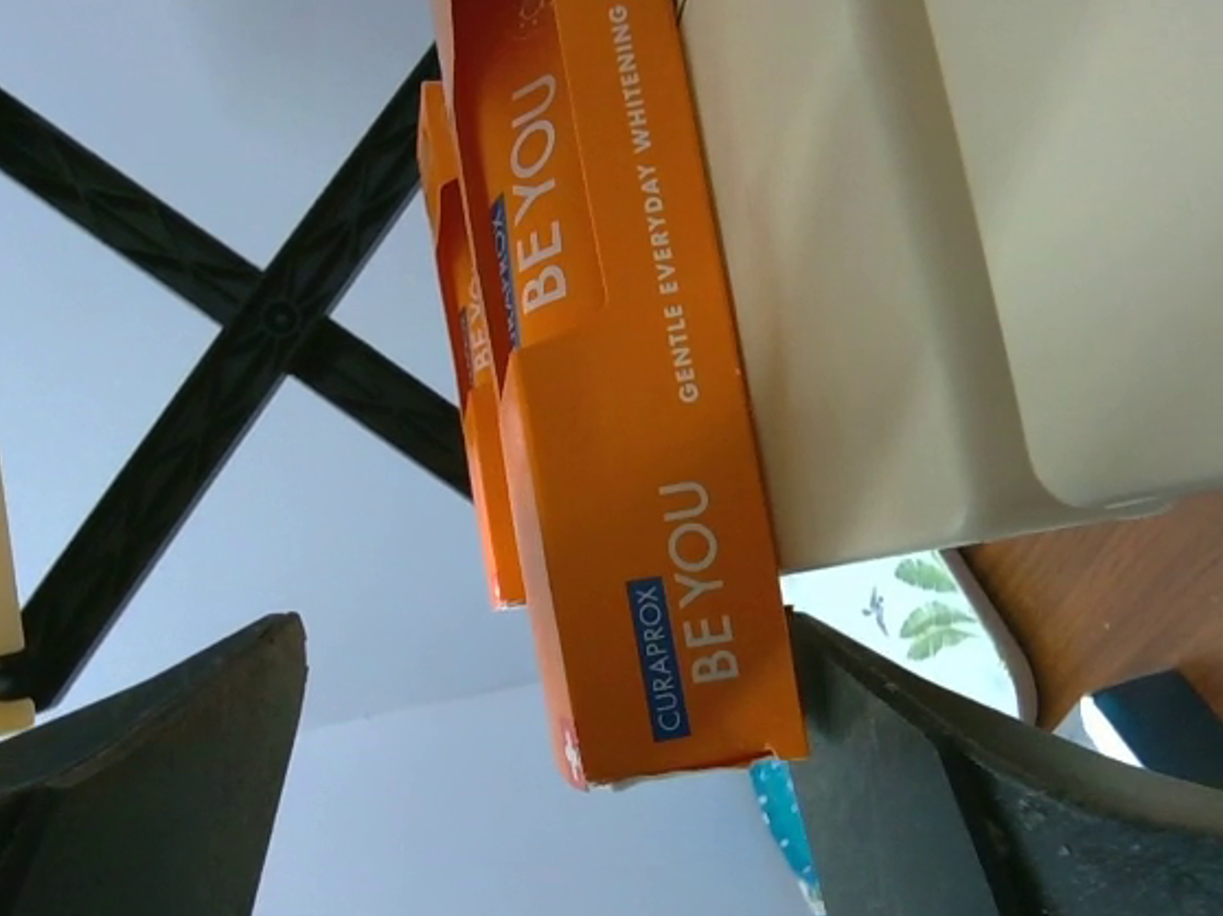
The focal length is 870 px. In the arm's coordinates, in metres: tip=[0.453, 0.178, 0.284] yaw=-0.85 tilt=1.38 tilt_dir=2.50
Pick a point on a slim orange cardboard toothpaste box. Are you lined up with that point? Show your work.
Slim orange cardboard toothpaste box: pixel (489, 498)
Going straight down, the gripper lands at: (714, 599)
Error right in the picture ≈ -0.074 m
Error up in the picture ≈ -0.080 m (measured in the arm's xy plane; from this camera angle, the point appears above the landing spot)
Picture right, in the arm's axes = (cos(yaw), sin(yaw)) = (cos(-0.85), sin(-0.85)) = (0.660, -0.751)
Picture up, in the arm's axes = (-sin(yaw), cos(yaw)) = (0.751, 0.660)
Move = error right × picture right + error up × picture up = -0.074 × (0.660, -0.751) + (-0.080) × (0.751, 0.660) = (-0.109, 0.003) m
Goal = tip + move = (0.453, 0.178) + (-0.109, 0.003) = (0.344, 0.181) m
Distance to move = √((-0.109)² + 0.003²) = 0.109 m
Lined up (within 0.02 m)? 0.109 ≥ 0.02, so no
